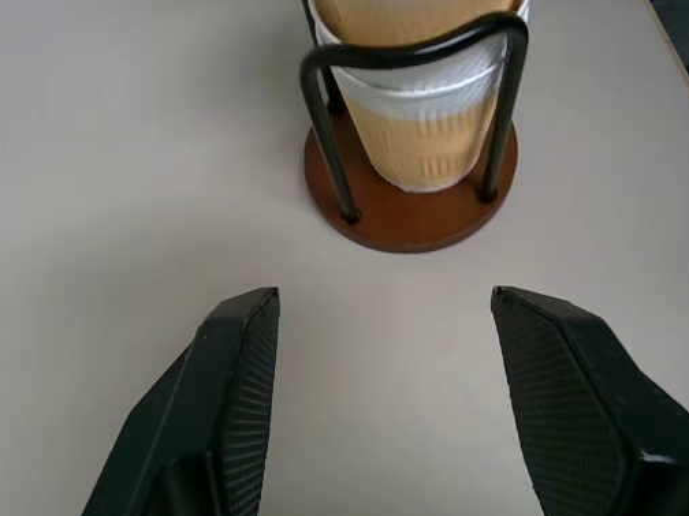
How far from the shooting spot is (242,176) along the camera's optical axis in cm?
27.7

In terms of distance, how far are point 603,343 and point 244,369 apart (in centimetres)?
4.9

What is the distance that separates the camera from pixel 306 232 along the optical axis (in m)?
0.261

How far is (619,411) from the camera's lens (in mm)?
63

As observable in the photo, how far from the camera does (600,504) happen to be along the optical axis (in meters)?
0.065

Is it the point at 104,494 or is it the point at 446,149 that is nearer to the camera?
the point at 104,494

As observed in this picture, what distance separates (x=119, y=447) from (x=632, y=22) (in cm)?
31.8

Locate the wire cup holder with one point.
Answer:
[412,194]

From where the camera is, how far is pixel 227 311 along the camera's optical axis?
0.271 ft

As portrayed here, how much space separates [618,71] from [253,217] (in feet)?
0.648

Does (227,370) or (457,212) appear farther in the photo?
(457,212)

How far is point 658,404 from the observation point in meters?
0.065

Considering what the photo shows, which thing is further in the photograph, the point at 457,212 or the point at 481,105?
the point at 457,212

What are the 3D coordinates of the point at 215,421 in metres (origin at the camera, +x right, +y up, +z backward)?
(-0.015, -0.019, -0.061)

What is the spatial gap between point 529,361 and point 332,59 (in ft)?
0.330

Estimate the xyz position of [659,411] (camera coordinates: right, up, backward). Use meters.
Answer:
(0.037, -0.018, -0.064)

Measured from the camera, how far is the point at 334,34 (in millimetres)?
182

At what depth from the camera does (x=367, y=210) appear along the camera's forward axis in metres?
0.253
